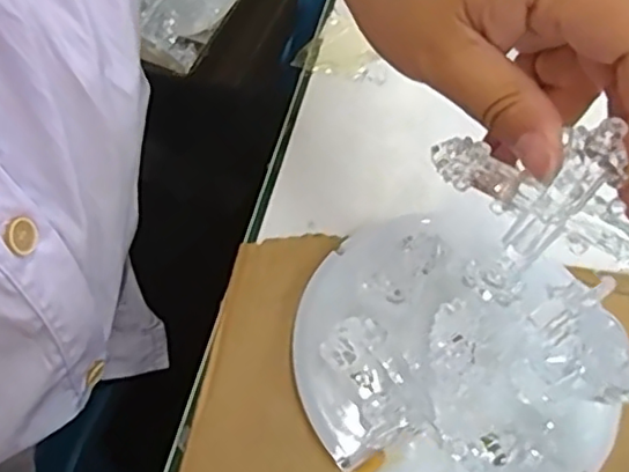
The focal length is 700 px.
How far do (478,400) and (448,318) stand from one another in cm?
3.4

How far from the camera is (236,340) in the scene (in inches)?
12.24

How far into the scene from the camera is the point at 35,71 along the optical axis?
212 millimetres

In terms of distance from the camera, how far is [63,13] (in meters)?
0.22

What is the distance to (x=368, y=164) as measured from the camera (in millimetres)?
363

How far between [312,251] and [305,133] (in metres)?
0.07

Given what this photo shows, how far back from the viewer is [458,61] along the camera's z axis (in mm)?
229

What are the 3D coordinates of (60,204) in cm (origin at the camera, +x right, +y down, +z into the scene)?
(-9.2, -1.1, 24.4)

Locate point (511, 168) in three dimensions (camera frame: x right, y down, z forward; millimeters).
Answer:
(66, -24, 251)

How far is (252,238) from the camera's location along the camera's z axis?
1.113 ft

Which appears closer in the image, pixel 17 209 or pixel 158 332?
pixel 17 209

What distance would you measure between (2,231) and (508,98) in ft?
0.55

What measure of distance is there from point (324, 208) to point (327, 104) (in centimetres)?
6.3

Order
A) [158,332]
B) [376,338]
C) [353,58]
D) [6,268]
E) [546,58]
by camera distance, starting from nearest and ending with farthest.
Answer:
1. [6,268]
2. [546,58]
3. [376,338]
4. [353,58]
5. [158,332]

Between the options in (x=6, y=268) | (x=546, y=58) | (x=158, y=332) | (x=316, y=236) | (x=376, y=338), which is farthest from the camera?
(x=158, y=332)

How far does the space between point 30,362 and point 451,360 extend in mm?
166

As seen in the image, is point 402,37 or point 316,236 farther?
point 316,236

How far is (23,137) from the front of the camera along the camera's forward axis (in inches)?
8.76

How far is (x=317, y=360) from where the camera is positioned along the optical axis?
11.95 inches

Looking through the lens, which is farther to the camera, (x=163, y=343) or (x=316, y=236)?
(x=163, y=343)

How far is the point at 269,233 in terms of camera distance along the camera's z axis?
1.117 feet

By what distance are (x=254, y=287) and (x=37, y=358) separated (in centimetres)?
10.4

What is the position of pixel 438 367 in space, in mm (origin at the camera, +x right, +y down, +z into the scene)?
(48, 52, 296)
